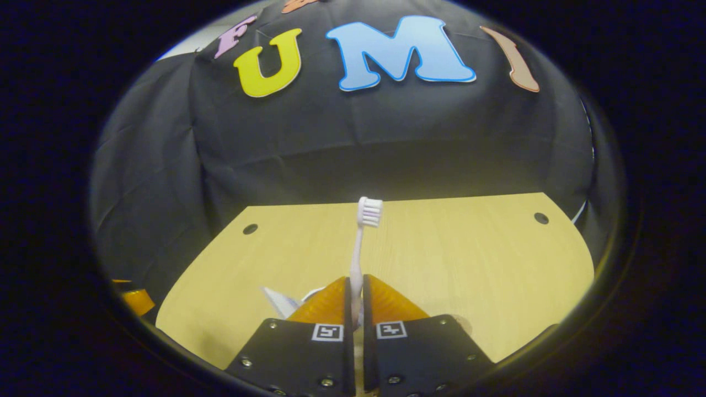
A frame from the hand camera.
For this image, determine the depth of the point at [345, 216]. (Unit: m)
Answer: 0.46
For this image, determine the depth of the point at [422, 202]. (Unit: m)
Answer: 0.46
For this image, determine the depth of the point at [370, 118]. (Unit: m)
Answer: 0.39
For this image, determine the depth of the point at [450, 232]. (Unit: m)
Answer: 0.34
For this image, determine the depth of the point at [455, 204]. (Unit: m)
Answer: 0.42
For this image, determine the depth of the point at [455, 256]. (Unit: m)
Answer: 0.28
